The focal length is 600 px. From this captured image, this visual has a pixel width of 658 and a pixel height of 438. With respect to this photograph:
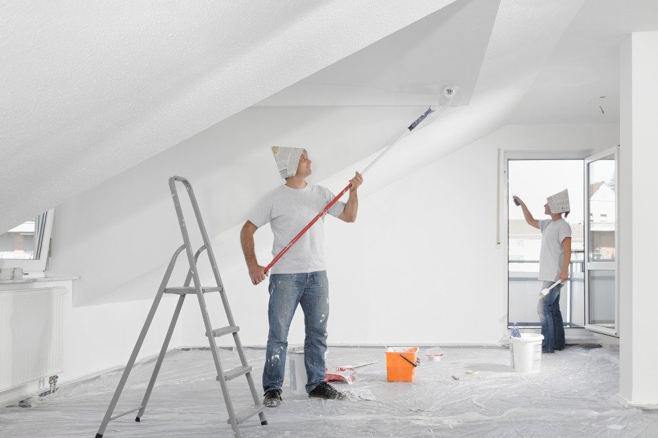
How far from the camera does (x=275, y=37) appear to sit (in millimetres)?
2048

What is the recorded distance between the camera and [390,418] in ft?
9.73

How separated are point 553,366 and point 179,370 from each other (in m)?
2.76

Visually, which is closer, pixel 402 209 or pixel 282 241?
pixel 282 241

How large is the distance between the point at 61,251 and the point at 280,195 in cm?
153

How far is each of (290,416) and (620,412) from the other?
1693 mm

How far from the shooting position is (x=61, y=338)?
3.64 metres

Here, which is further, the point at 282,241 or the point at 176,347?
the point at 176,347

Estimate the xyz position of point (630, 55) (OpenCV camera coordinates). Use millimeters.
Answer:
(1631, -884, 3243)

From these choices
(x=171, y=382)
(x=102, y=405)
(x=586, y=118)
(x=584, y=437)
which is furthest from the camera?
(x=586, y=118)

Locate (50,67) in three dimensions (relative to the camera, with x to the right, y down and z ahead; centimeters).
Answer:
(-69, -38, 150)

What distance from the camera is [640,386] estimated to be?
3.19 metres

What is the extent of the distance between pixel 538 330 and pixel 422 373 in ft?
8.25

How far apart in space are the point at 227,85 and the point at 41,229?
2.12 meters

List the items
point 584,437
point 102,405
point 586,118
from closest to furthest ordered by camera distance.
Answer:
1. point 584,437
2. point 102,405
3. point 586,118

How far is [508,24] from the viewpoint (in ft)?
9.13

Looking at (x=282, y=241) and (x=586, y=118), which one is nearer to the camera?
(x=282, y=241)

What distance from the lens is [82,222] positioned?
3744 millimetres

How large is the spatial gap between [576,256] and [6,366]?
582 cm

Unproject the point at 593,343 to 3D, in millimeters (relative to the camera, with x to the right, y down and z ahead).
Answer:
(2438, 1145, 5526)

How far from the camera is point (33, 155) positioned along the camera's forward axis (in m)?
2.02

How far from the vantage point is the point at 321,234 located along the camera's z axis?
342 cm

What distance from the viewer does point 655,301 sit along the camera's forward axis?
10.5ft
